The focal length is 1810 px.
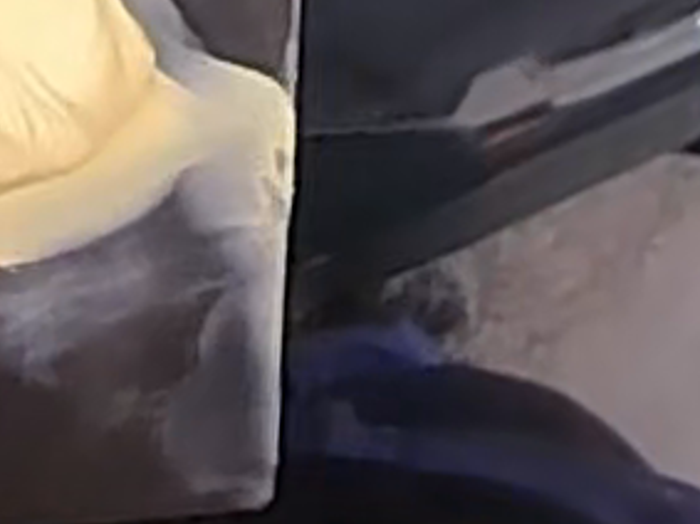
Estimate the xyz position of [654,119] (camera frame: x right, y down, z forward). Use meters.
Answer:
(0.122, -0.058, 0.750)

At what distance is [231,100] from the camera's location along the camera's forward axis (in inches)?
9.95

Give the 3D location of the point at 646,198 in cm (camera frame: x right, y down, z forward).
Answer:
(22.2, -4.8, 140.3)

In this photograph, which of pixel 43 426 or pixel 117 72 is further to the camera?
pixel 43 426

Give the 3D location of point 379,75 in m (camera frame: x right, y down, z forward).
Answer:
(0.006, -0.038, 0.373)

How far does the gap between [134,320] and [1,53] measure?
6.7 cm

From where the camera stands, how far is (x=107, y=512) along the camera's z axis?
0.309m

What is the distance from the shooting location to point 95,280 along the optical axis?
27.5 cm

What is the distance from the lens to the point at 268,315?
28.6cm

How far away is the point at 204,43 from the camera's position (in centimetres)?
24.5

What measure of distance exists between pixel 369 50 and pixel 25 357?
114mm

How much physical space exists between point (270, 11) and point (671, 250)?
1199 millimetres

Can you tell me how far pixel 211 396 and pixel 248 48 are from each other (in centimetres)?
7.3

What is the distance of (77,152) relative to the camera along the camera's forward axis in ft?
0.770

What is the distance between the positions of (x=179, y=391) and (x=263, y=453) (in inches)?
0.90

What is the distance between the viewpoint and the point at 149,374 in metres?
0.292

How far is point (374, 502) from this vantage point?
0.437 metres

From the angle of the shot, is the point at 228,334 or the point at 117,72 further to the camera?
the point at 228,334

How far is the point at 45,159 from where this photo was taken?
23.4 centimetres
